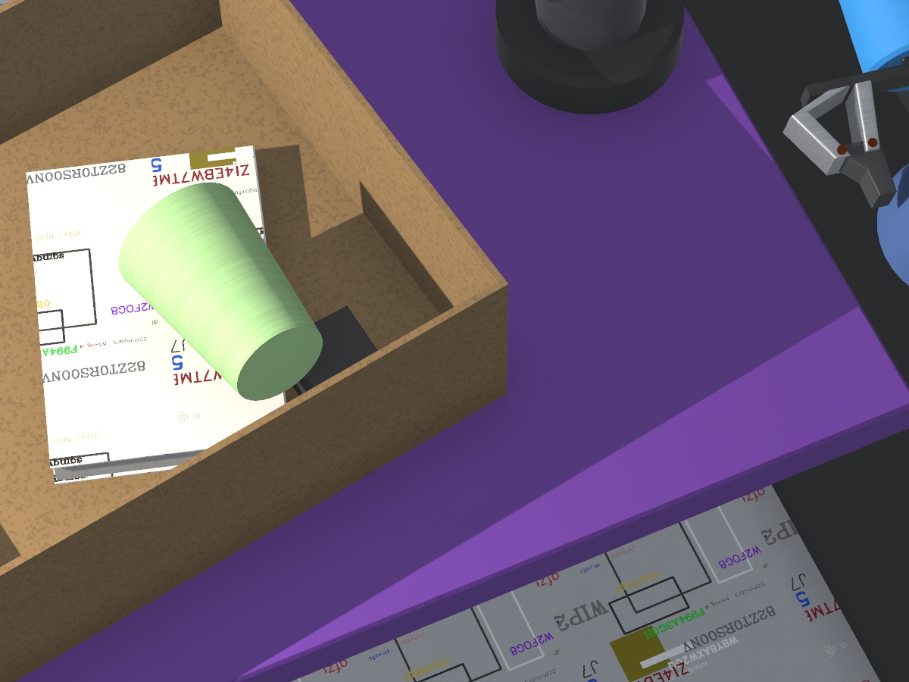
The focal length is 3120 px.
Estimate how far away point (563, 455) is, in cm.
170.2
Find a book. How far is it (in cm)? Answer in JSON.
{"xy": [111, 335], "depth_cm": 171.5}
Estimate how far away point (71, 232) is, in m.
1.748
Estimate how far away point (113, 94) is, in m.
1.817
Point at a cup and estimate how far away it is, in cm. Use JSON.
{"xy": [221, 289], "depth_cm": 164.2}
